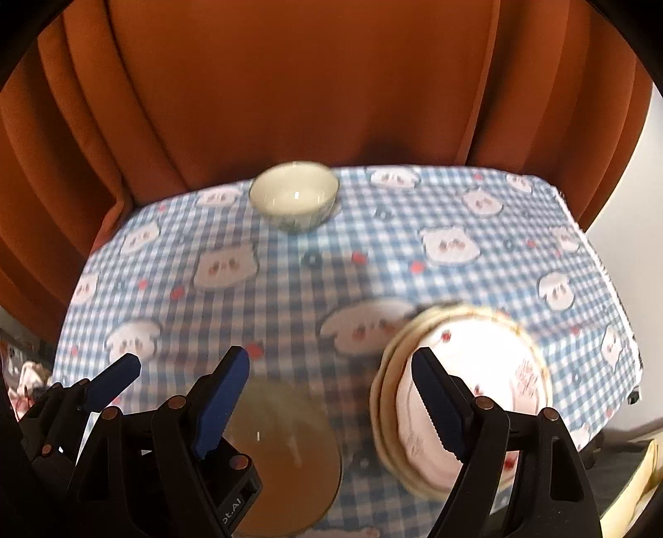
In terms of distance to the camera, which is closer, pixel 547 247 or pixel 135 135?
pixel 135 135

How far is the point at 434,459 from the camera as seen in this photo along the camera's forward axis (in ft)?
0.548

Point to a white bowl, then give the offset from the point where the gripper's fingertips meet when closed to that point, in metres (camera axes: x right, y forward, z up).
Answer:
[294,195], offset (-0.055, 0.245, 0.173)

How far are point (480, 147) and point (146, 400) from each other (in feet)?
2.481

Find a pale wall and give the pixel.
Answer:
[647, 207]

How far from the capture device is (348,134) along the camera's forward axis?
411 millimetres

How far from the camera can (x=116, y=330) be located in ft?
0.930

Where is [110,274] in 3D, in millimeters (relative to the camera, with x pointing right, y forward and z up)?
(-407, 343, 17)

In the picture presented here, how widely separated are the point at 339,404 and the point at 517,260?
1.181ft

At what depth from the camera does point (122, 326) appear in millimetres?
287

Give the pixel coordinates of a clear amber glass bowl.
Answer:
[286, 455]

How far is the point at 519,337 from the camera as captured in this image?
0.725 feet

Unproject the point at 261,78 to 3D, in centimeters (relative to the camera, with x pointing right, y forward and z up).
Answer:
(-10.6, 28.9, 31.9)

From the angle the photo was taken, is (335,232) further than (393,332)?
Yes

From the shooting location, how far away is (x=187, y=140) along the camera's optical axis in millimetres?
353

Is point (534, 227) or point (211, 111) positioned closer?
point (211, 111)

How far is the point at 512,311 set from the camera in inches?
11.52

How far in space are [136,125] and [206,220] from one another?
9.18 inches

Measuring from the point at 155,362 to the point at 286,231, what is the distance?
0.831 feet

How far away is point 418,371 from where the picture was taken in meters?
0.107
